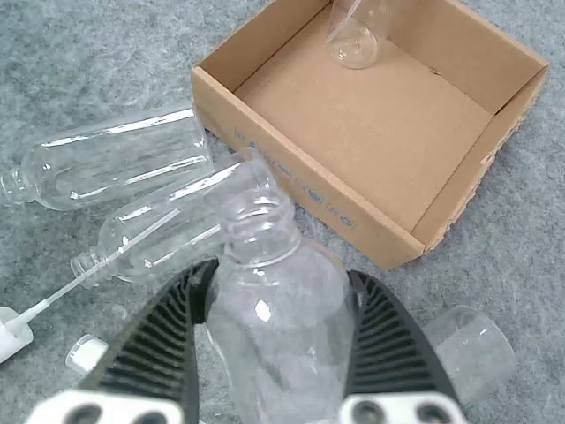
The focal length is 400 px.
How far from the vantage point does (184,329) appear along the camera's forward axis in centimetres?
9.8

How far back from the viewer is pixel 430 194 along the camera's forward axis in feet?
0.87

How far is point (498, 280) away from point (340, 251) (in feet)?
0.33

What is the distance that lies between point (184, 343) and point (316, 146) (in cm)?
19.8

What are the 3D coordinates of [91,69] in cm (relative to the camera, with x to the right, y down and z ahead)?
(-13.7, -9.8, 27.3)

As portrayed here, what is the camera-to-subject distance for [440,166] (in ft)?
0.91

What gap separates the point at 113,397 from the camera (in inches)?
2.88

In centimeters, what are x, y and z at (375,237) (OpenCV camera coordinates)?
(4.5, 1.3, 21.3)

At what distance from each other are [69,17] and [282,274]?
0.914 ft

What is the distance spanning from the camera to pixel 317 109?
0.928 ft

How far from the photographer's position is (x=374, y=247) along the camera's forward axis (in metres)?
0.22

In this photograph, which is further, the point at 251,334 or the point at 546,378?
the point at 546,378

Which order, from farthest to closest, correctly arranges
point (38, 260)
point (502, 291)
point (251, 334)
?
point (502, 291) → point (38, 260) → point (251, 334)

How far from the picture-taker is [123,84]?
27.2 cm

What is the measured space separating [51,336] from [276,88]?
206mm

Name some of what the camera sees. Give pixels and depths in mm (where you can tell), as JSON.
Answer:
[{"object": "clear open-necked bottle", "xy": [274, 328]}, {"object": "cardboard box", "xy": [291, 181], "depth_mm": 233}]

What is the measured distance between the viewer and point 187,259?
229mm

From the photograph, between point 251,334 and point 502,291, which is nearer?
point 251,334
